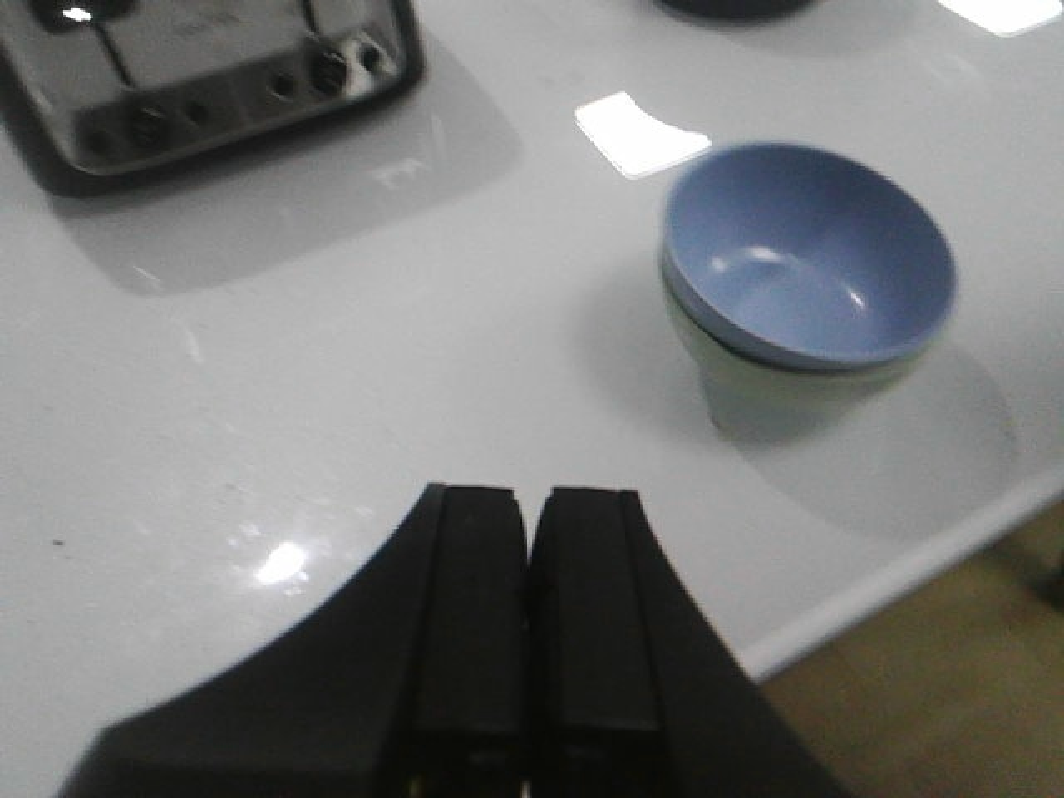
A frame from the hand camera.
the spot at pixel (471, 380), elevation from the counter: 0.00 m.
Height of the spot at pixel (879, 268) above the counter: 0.04 m.
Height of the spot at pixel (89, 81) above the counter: 0.08 m.
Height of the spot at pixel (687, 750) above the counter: 0.26 m.
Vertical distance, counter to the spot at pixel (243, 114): 0.04 m.
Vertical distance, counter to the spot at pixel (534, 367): 0.00 m.
